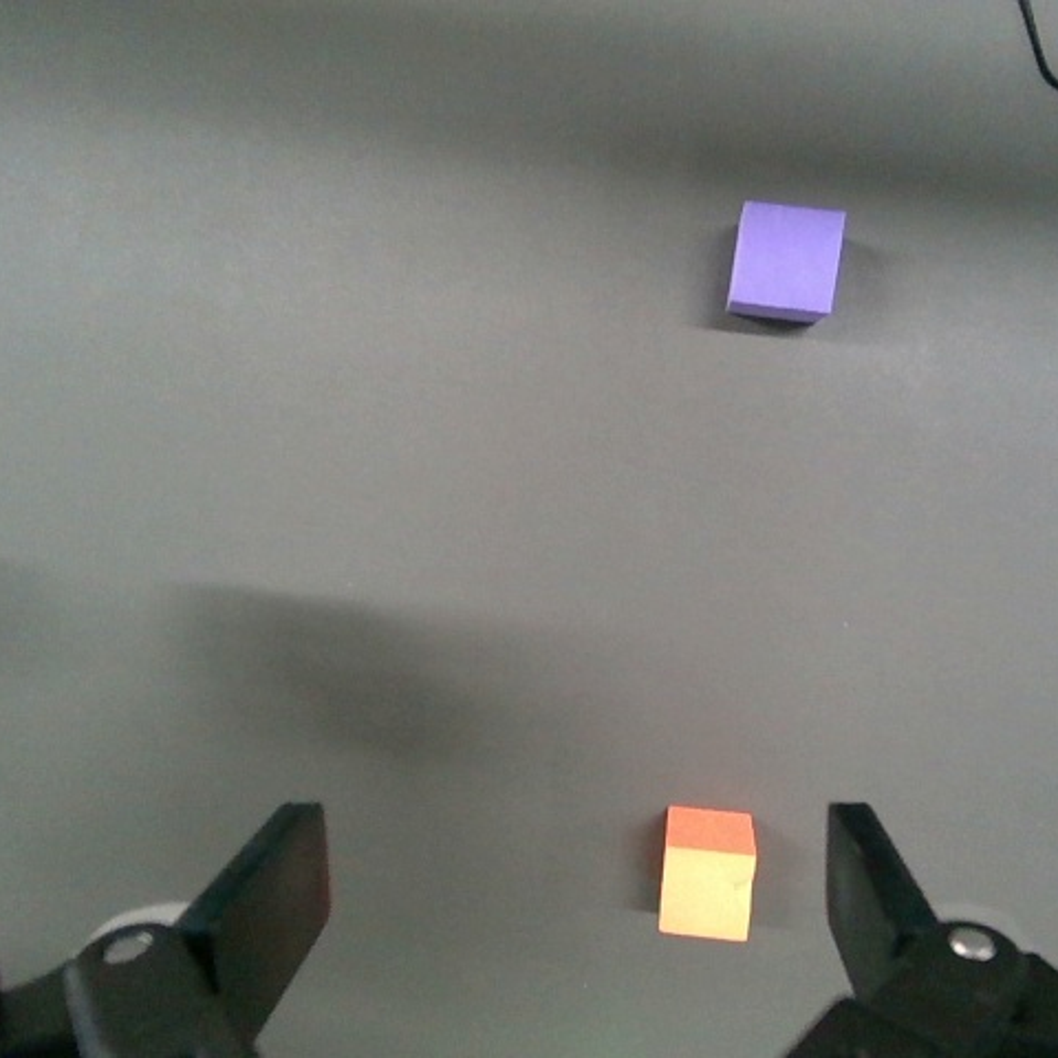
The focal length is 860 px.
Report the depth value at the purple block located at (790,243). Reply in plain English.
The camera is separated from the purple block located at (790,243) by 0.509 m.
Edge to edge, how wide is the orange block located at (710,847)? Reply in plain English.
Width-wise, the orange block located at (710,847) comes in at 0.058 m.
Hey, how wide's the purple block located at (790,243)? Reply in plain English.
The purple block located at (790,243) is roughly 0.062 m across.
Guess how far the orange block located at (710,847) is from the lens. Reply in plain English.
The orange block located at (710,847) appears at a camera distance of 0.570 m.
